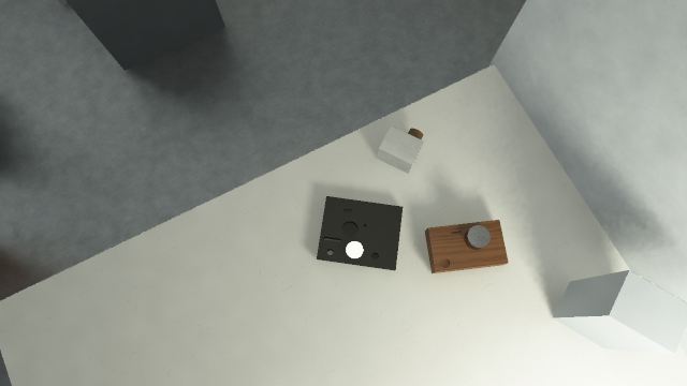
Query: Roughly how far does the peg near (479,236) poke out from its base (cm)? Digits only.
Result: 3
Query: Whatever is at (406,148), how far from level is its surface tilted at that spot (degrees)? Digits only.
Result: 0
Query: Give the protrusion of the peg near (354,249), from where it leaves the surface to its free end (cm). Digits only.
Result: 1
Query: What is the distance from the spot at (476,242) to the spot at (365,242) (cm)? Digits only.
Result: 25
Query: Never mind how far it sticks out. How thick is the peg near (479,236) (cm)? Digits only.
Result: 5
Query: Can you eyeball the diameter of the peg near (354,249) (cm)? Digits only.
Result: 4
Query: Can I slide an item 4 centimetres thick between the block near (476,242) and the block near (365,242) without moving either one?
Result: yep
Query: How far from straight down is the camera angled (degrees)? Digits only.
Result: 15
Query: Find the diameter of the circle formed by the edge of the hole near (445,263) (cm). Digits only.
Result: 2
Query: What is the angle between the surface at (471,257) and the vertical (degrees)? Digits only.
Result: 90
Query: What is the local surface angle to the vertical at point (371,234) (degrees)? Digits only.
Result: 90
